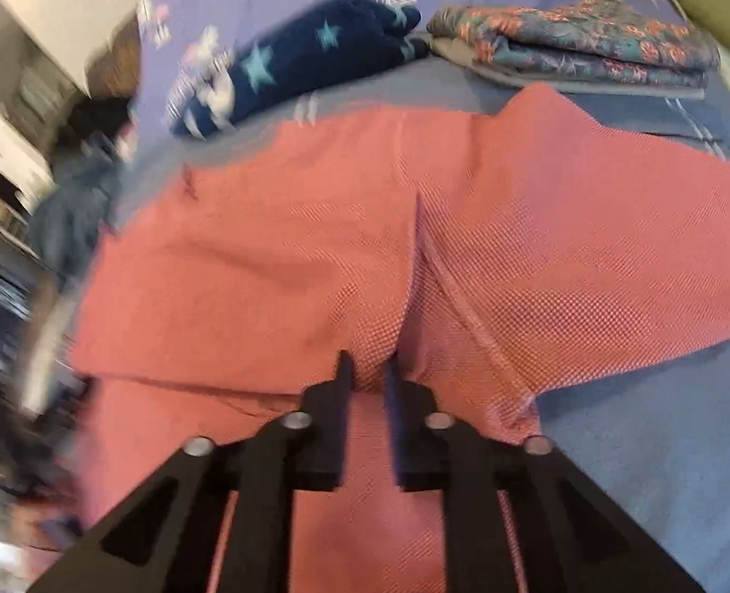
In the actual world, the point at (375, 206) is how far from the point at (512, 352)?
A: 9.8 centimeters
B: 5.1 centimeters
=> A: 9.8 centimeters
Which is further into the scene, the point at (309, 143) or the point at (425, 136)?
A: the point at (309, 143)
B: the point at (425, 136)
=> A: the point at (309, 143)
The point at (617, 400): less than 4 centimeters from camera?
A: Yes
B: No
=> B: No
Say the depth of the point at (537, 366).
A: 9.5 centimeters
B: 5.5 centimeters
=> A: 9.5 centimeters
Order the point at (512, 352) and the point at (155, 123) by distance to the camera: which is closest?
A: the point at (155, 123)
B: the point at (512, 352)
=> B: the point at (512, 352)
Report the depth value at the point at (375, 206).
A: 8.5 centimeters
B: 15.9 centimeters
=> B: 15.9 centimeters
